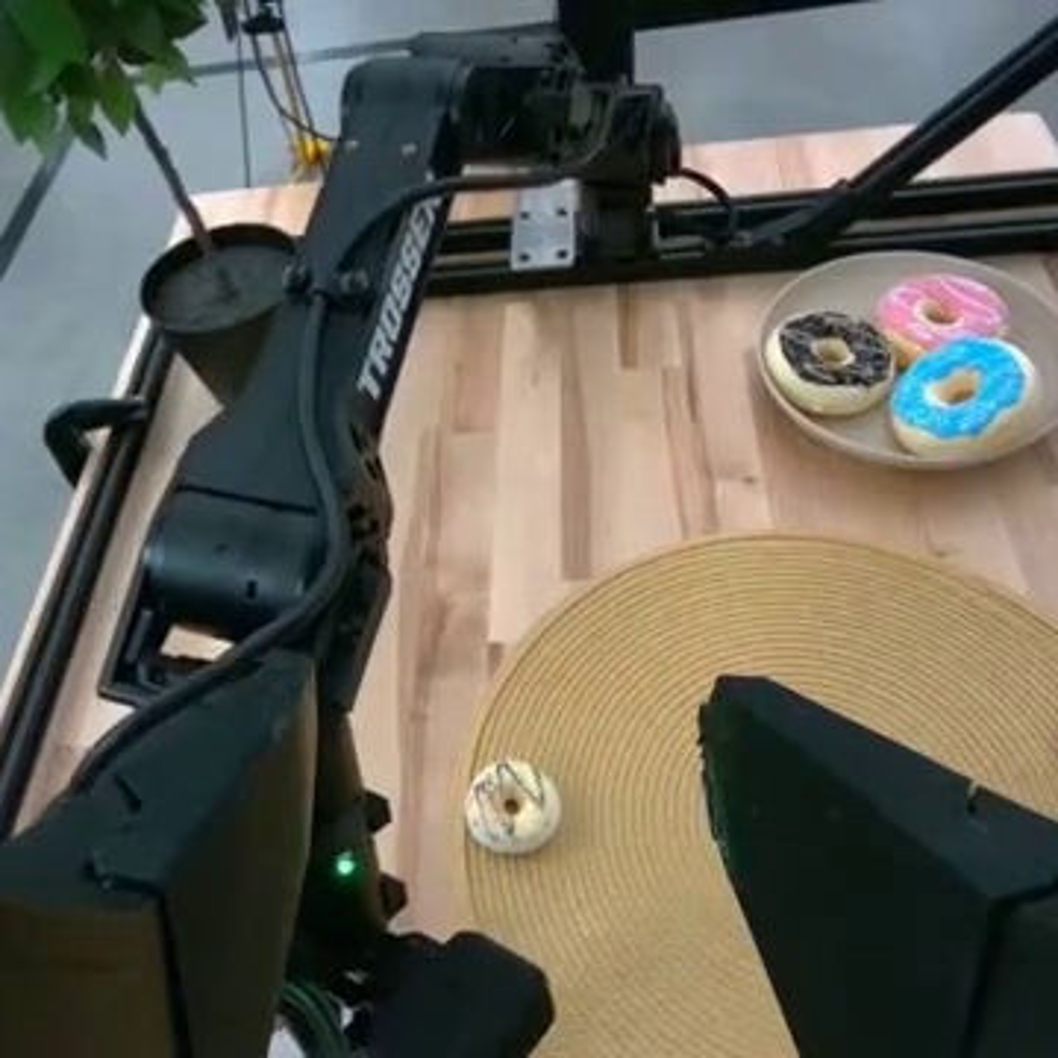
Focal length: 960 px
In the horizontal range covered by the small blue-iced donut at x=968, y=386 and the white donut at x=512, y=806, is the small blue-iced donut at x=968, y=386 at the left or right end?
Answer: Right.
For an arm entering from the left edge of the camera's view, which of the white donut at x=512, y=806 or the small blue-iced donut at x=968, y=386 is first in line?
Answer: The white donut.
If you swept your eyes down from the top edge of the picture, which of the small blue-iced donut at x=968, y=386 or the white donut at x=512, y=806 would you come to first?
Answer: The small blue-iced donut.
